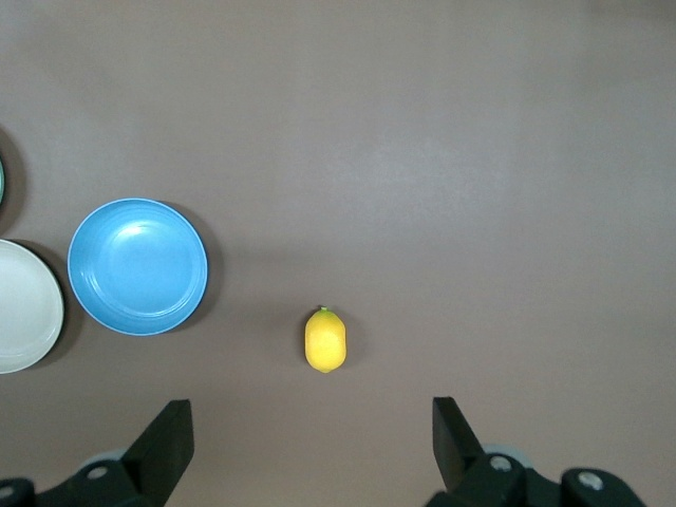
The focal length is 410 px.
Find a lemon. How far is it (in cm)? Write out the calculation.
Location: (324, 327)
Edges: (325, 307), (325, 372)
Span in the image = 372 - 307 = 65 px
Physical span ≈ 8.9 cm
Depth = focal length × physical span / span in the image = 410 × 8.9 / 65 = 56.1 cm
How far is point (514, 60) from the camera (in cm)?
57.7
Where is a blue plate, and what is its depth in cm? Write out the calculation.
Location: (137, 256)
Edges: (68, 267), (207, 267)
Span in the image = 207 - 68 = 139 px
Physical span ≈ 19.7 cm
Depth = focal length × physical span / span in the image = 410 × 19.7 / 139 = 58.1 cm
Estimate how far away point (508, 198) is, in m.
0.596
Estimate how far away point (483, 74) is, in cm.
57.9
